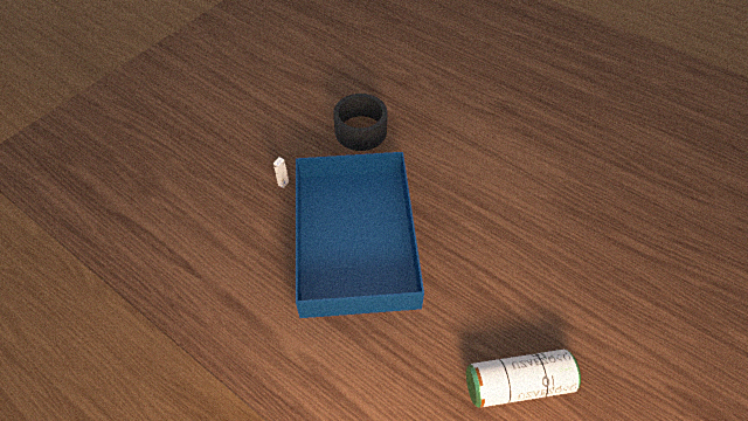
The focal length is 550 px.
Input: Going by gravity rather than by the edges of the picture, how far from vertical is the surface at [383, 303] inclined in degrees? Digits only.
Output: 0
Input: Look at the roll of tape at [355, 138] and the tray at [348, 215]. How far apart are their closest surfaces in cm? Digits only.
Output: 5
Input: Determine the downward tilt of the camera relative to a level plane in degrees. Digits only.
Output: 54
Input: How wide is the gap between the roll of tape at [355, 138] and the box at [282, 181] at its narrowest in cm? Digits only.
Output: 12
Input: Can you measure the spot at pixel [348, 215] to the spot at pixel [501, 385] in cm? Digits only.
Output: 35
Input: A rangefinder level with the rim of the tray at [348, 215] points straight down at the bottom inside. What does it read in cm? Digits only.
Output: 5
